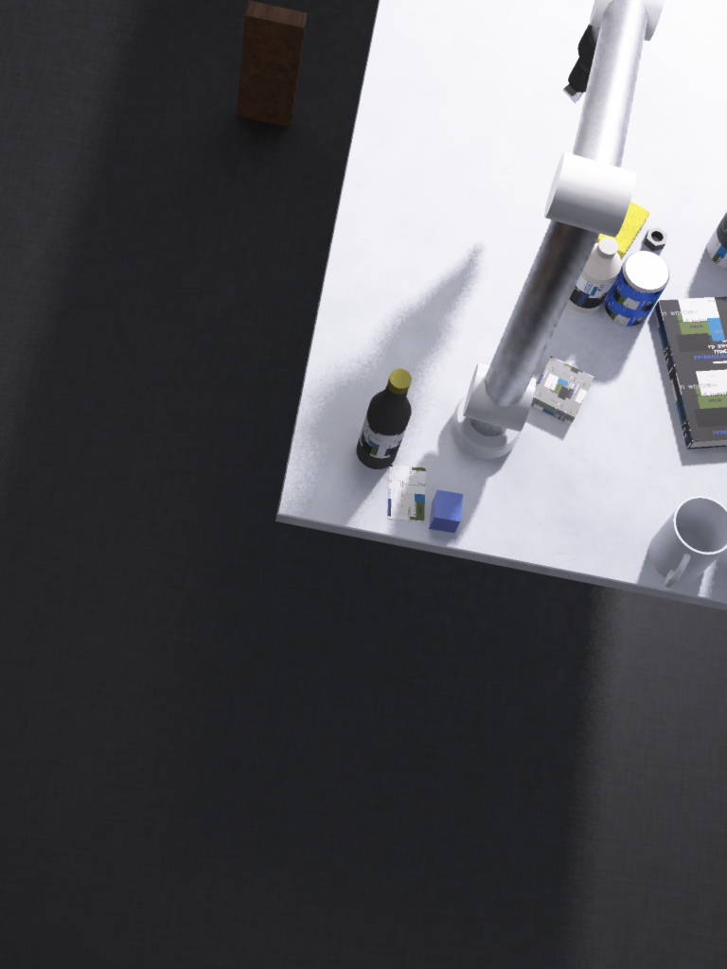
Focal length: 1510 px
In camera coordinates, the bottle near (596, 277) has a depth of 2.3 meters.
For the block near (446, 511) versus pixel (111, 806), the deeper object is pixel (111, 806).
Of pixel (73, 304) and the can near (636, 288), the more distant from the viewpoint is pixel (73, 304).
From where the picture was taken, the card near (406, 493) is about 2.2 meters away.
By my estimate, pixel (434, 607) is 3.1 meters from the camera.
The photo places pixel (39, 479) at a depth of 3.1 meters.
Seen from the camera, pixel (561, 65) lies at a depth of 2.6 meters.
